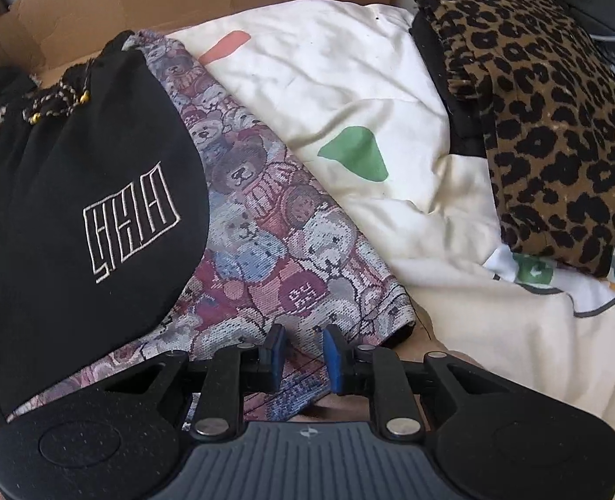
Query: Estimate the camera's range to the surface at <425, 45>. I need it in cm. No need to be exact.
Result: Approximately 25 cm.
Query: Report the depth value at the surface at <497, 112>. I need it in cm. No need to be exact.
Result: The camera is 18 cm from the surface at <497, 112>.
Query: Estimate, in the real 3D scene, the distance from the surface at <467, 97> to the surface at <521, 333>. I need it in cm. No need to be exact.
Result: Looks like 16 cm.
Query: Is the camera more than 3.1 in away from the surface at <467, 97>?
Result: Yes.
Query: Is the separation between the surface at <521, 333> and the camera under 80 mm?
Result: No.
